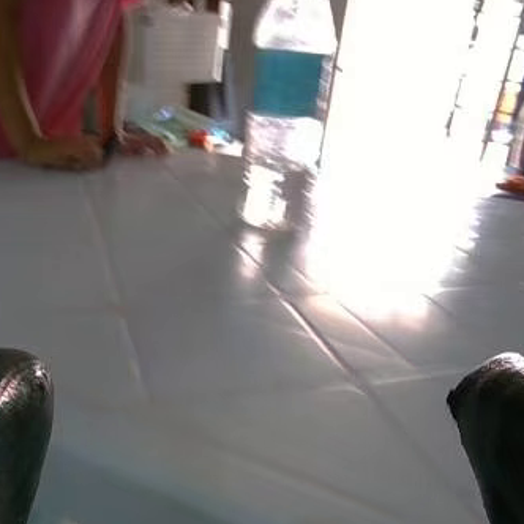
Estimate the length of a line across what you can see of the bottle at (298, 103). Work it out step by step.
Physical span: about 6.5 cm
Endpoints: (254, 99), (325, 106)
Span in the image = sqrt((325 - 254)^2 + (106 - 99)^2) = 71 px
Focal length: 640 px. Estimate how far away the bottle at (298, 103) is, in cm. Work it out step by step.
Distance from the camera = focal length * physical span / span in the image = 640 * 6.5 / 71 = 58.6 cm
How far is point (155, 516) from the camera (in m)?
0.218
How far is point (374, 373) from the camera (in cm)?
30.6
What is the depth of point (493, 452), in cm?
9.0
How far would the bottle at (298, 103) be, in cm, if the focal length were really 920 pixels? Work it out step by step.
Distance from the camera = focal length * physical span / span in the image = 920 * 6.5 / 71 = 84.2 cm
